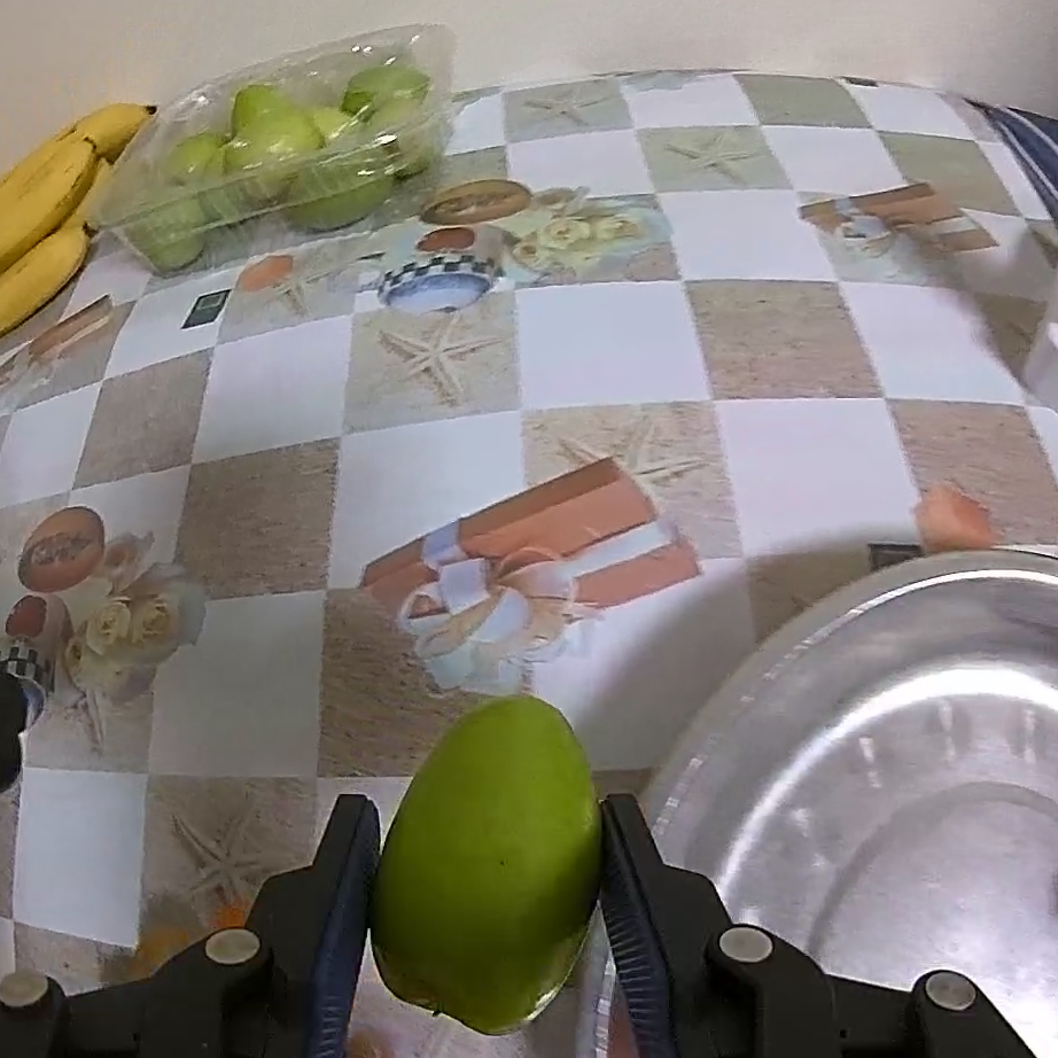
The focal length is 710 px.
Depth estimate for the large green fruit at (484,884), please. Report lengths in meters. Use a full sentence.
The range from the camera to the large green fruit at (484,884) is 0.103 m.
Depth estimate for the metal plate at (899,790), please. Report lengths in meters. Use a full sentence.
The range from the camera to the metal plate at (899,790) is 0.173 m.
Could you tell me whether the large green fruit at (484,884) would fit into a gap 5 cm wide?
yes
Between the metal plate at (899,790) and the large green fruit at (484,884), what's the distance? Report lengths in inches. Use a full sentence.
The vector from the metal plate at (899,790) to the large green fruit at (484,884) has a length of 5.5 in.
